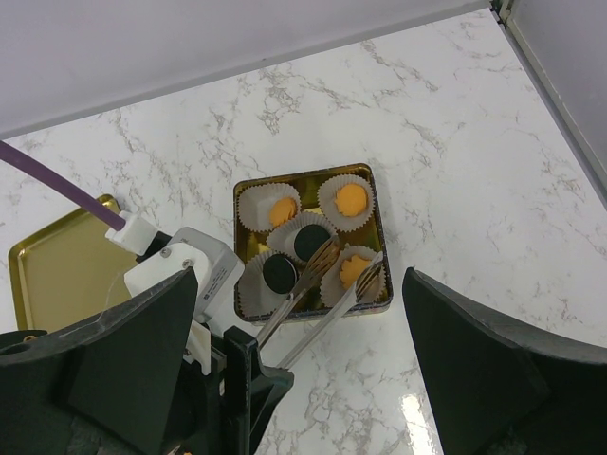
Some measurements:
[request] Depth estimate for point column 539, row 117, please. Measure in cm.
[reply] 48.6
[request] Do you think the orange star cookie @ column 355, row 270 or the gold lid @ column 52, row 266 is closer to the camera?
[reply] orange star cookie
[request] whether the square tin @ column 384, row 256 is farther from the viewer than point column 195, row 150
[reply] no
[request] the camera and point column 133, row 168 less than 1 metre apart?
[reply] yes
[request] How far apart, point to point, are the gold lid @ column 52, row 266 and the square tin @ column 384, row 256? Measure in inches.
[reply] 18.1
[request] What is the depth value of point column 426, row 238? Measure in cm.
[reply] 44.9
